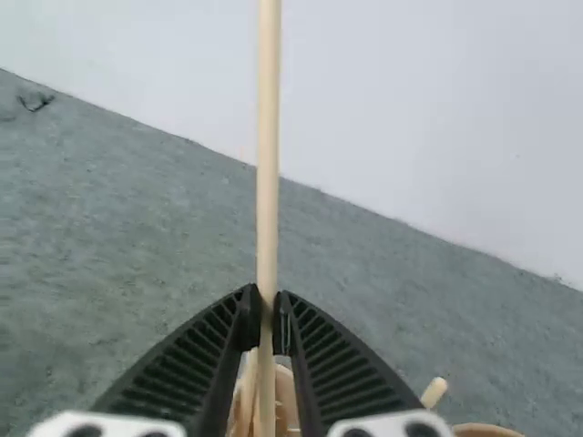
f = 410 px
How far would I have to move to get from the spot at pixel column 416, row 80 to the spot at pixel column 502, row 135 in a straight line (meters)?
Approximately 0.108 meters.

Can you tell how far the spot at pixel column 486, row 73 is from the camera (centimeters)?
Somewhere near 41.5 centimeters.

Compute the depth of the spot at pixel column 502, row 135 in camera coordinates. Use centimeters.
44.4 centimeters, roughly.

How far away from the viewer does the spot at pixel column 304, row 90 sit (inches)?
I'd say 19.9 inches.

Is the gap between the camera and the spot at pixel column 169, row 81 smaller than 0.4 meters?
No

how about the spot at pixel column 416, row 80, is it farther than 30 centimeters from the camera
Yes

